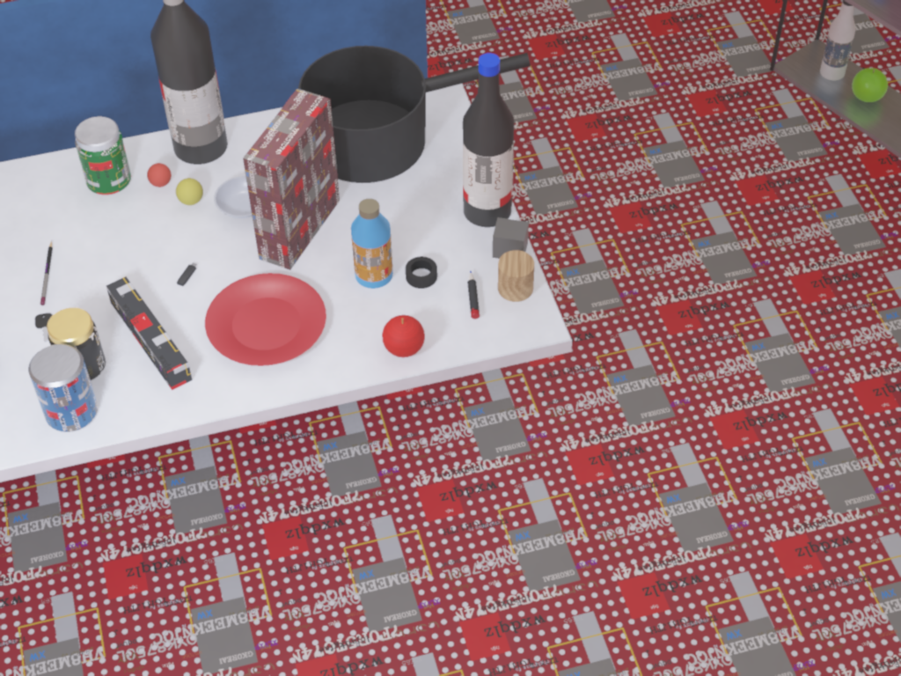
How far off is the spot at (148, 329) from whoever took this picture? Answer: 2.20 meters
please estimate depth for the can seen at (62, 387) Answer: 2.06 meters
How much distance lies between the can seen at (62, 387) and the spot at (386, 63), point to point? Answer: 0.79 meters
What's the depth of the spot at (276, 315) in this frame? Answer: 2.26 meters
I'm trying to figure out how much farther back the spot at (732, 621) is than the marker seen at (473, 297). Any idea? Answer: 0.57 meters
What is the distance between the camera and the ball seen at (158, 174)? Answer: 2.41 meters
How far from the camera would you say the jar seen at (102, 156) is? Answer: 2.36 meters
